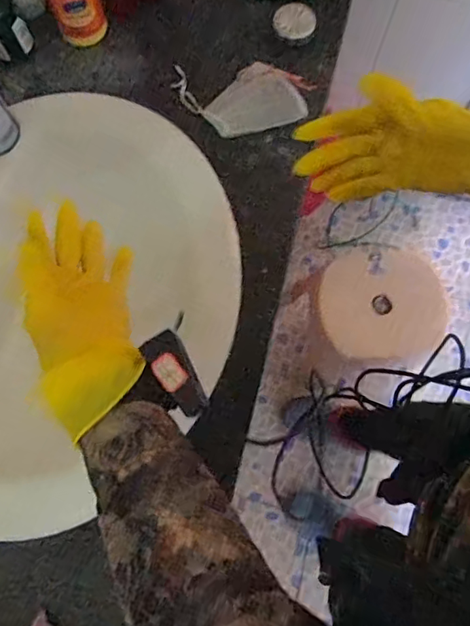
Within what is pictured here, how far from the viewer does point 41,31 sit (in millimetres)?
642

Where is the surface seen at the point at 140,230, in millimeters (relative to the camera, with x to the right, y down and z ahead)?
(-112, -100, 605)

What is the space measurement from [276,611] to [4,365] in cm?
38.4

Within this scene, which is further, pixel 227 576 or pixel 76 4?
pixel 76 4

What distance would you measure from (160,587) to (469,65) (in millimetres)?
1147

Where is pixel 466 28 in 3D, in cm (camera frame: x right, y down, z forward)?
(44.9, -55.3, 94.8)

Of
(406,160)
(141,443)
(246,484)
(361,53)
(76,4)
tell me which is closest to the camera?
(141,443)

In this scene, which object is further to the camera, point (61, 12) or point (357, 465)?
point (357, 465)

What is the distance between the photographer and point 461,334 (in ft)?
4.222

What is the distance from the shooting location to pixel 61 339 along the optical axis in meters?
0.397

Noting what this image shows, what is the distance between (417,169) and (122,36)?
0.456 metres

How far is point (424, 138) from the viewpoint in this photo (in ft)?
1.326

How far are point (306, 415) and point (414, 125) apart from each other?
93.4cm

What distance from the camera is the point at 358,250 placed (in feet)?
4.323

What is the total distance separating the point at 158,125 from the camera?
2.008 ft

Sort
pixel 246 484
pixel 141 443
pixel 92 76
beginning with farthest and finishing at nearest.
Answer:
pixel 246 484 > pixel 92 76 > pixel 141 443

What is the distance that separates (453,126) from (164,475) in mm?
332

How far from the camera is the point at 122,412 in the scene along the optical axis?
37.0 centimetres

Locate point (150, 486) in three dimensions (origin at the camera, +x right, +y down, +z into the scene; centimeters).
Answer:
(-5.4, 10.9, 34.1)

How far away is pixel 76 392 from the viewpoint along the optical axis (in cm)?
38.4

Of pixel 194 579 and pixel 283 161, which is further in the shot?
pixel 283 161

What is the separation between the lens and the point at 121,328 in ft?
1.427

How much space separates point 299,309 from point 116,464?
976 millimetres
